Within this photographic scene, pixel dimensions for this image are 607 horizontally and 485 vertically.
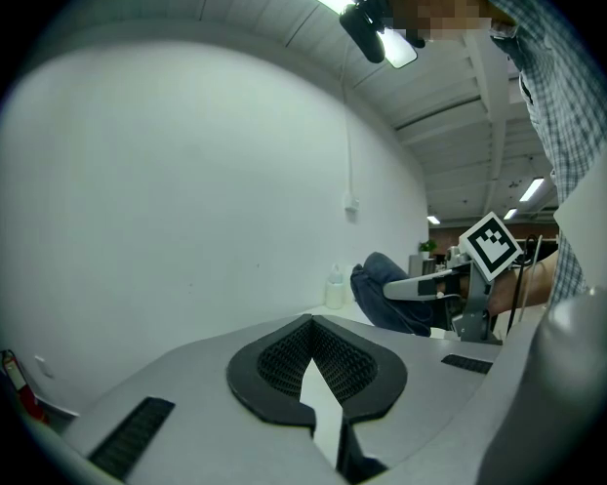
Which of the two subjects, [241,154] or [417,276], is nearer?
[241,154]

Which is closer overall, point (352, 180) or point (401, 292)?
point (401, 292)

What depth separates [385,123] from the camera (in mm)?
1356

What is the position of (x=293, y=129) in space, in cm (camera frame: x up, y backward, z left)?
(60.0, -66.6, 5.7)

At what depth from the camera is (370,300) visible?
0.729 ft

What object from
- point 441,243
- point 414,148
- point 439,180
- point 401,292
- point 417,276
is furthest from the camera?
point 441,243

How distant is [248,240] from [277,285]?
8.70 inches

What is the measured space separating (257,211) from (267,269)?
0.240m

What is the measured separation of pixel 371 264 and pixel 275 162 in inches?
23.73

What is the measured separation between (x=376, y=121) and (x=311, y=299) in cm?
181.6

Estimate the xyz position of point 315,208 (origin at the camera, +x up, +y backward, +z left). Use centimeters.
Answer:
(17.2, -72.4, -6.1)

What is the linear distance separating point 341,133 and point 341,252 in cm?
82.5

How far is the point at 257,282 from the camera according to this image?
555mm

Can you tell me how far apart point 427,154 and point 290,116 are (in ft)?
7.844

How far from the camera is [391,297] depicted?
190mm

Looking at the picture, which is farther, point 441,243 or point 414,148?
point 441,243

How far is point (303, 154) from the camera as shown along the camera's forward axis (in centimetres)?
69.5

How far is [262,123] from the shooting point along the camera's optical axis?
0.574 meters

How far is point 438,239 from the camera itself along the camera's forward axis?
11.983 ft

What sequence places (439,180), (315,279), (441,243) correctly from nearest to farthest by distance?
(315,279), (439,180), (441,243)

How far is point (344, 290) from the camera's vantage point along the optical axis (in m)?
0.717

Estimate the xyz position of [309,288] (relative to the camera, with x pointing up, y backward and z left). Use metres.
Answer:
(-0.221, -0.686, -0.030)

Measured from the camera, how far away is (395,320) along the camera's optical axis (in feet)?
0.622
